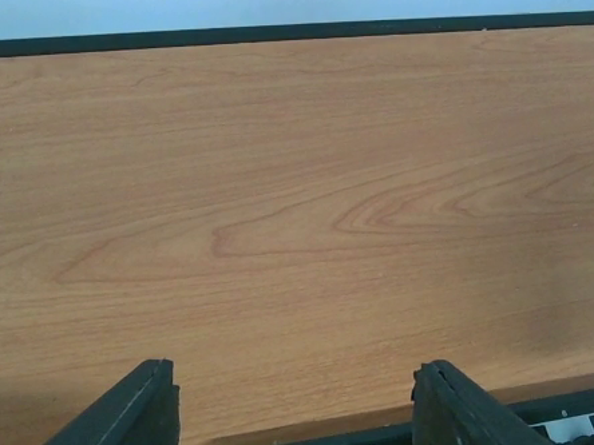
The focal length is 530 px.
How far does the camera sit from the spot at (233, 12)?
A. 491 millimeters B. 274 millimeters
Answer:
A
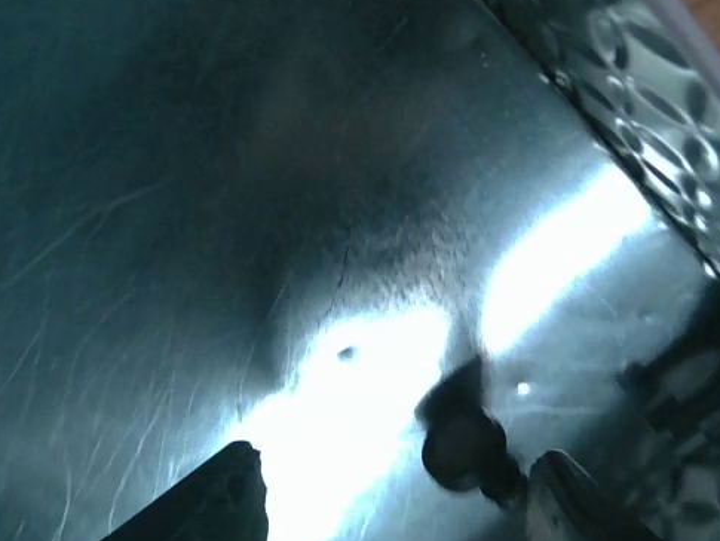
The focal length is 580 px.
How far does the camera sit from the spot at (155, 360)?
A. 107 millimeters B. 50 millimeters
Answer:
A
